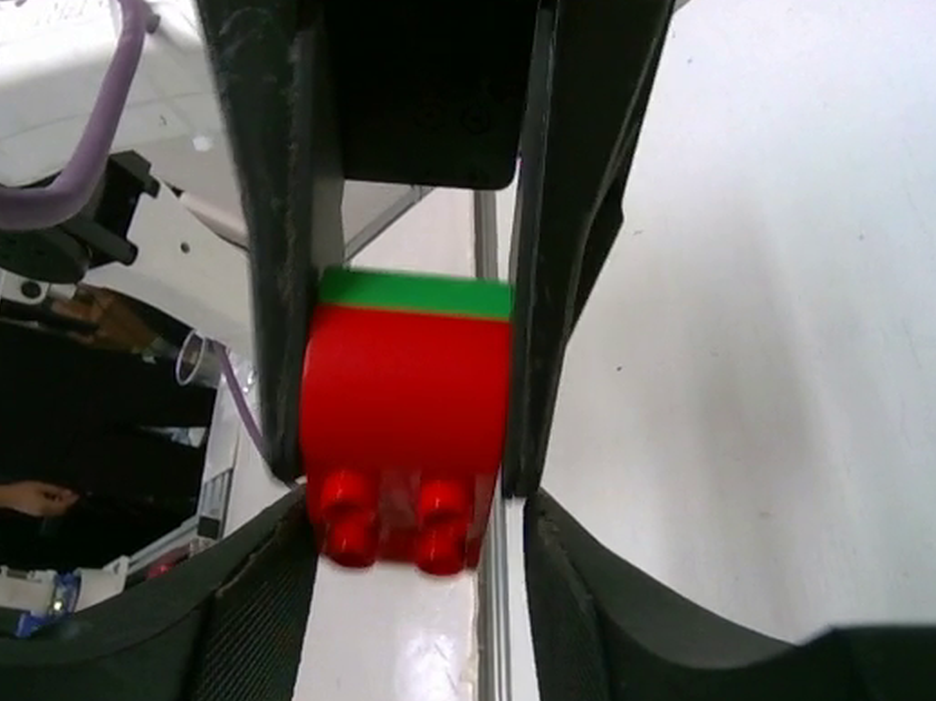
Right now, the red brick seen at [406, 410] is 44mm from the gripper tips.
